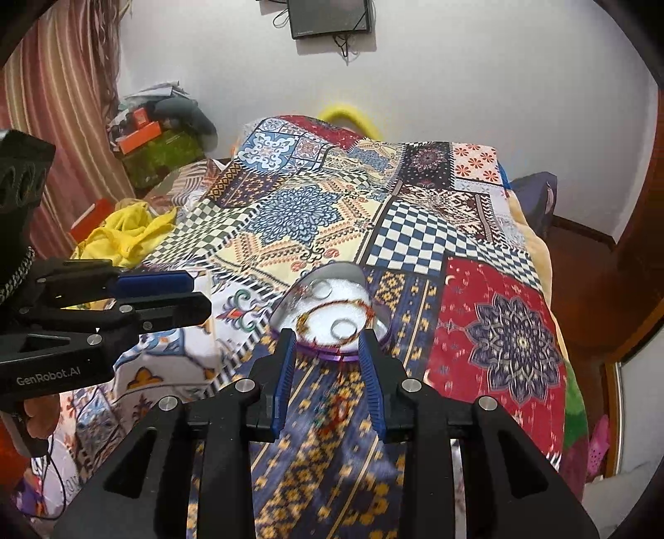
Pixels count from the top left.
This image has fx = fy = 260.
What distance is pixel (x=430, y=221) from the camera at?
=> 32 cm
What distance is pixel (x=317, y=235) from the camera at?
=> 31 cm
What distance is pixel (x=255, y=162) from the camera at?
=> 55 cm
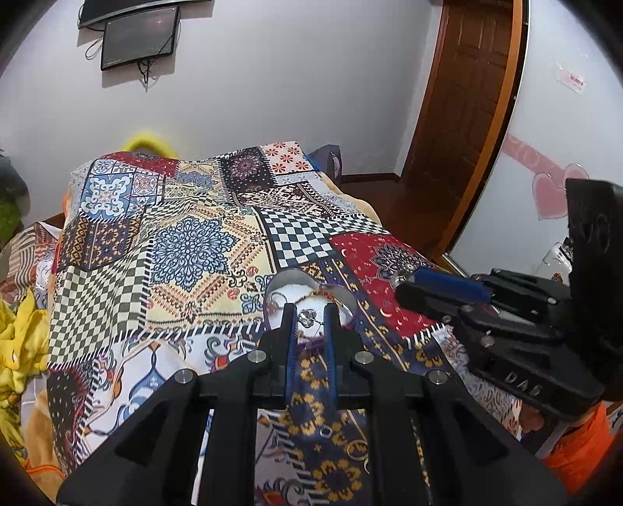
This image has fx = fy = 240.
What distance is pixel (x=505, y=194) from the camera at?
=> 81 cm
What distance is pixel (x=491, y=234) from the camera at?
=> 92 cm
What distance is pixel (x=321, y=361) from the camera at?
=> 22 cm
